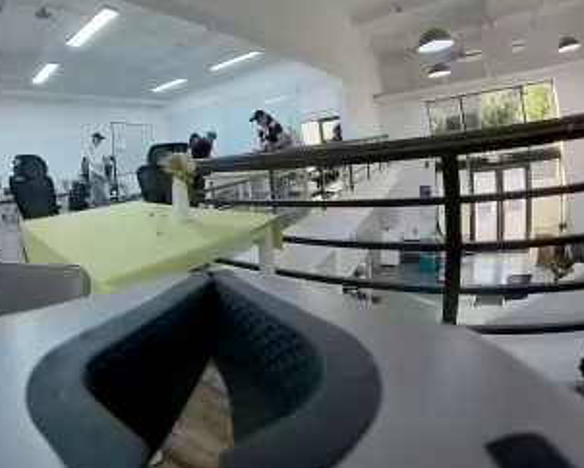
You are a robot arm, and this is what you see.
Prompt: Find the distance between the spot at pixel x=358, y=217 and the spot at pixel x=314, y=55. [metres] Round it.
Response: 2.5

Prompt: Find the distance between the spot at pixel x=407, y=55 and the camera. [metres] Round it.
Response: 5.9

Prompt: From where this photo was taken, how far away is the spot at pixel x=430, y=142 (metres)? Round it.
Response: 1.0

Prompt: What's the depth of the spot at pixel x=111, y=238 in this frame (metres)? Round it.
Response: 1.0

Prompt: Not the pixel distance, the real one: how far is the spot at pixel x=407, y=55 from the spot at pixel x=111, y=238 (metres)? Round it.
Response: 7.2

